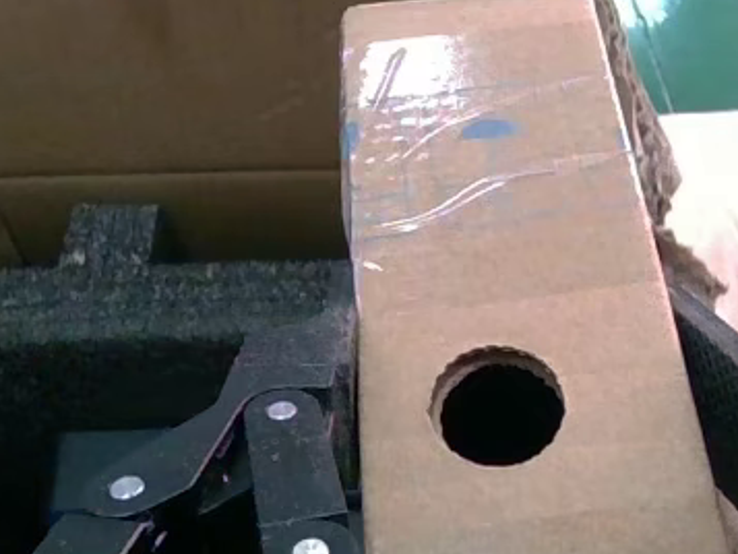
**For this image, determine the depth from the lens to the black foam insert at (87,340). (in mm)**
About 400 mm

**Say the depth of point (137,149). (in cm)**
About 43.3 cm

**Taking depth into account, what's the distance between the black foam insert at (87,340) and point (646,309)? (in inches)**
About 12.3 in

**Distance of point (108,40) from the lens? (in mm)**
About 382 mm

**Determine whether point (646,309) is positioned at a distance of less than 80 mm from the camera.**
No

